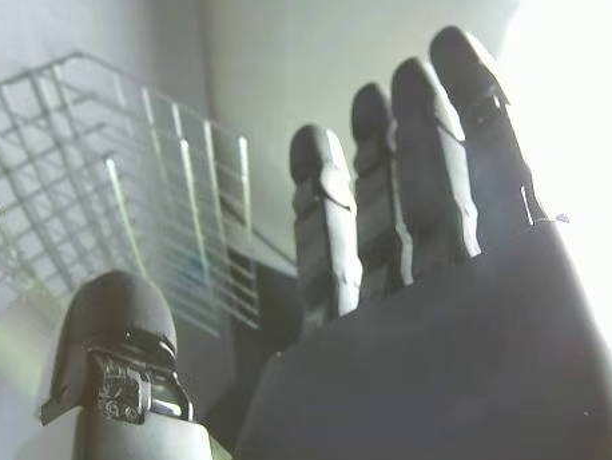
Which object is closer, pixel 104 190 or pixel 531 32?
pixel 531 32

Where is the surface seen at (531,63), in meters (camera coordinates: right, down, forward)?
(0.175, -0.130, 0.313)

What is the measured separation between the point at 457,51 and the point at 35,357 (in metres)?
0.468

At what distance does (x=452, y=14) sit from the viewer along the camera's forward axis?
0.315m

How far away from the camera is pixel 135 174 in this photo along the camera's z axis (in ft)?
1.386

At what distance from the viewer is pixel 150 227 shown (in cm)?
47.5

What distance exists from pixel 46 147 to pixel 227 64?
6.64 inches

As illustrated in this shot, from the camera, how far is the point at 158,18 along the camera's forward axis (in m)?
0.359

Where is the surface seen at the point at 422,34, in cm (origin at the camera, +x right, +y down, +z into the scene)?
(9.3, -15.7, 33.3)

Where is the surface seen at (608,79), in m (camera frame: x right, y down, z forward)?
(0.230, -0.115, 0.297)

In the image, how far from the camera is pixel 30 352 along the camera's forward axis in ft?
1.415

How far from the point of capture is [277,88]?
41.9 cm

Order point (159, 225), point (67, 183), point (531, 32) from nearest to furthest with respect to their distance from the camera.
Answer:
point (531, 32) < point (67, 183) < point (159, 225)

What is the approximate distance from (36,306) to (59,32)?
0.232 meters

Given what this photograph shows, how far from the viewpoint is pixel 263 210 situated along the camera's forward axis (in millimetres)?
554

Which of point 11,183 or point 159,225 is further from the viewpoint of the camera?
point 159,225

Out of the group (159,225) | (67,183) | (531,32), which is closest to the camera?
(531,32)

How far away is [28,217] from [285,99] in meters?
0.230

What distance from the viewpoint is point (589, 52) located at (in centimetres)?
29.1

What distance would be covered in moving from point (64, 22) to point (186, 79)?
0.386 feet

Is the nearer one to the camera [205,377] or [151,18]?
[151,18]

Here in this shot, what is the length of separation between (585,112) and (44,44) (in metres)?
0.397

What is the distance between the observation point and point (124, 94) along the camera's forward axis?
37.0 centimetres
